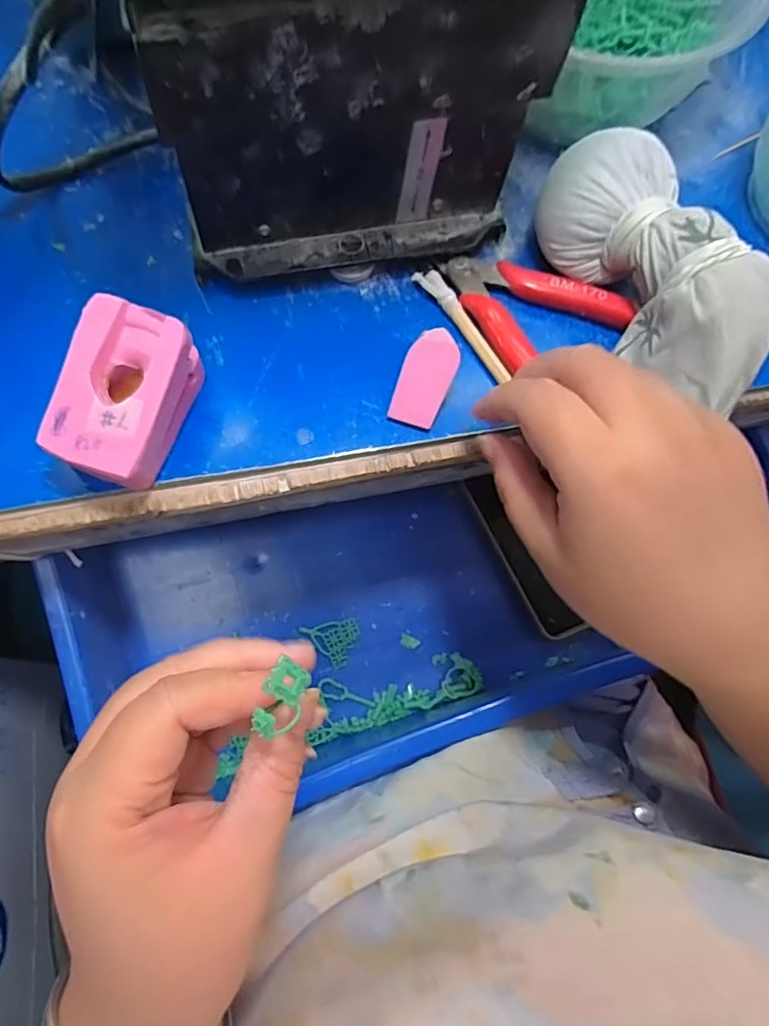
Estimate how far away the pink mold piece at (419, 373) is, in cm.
25.4
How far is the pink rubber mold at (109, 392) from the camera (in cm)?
24.7
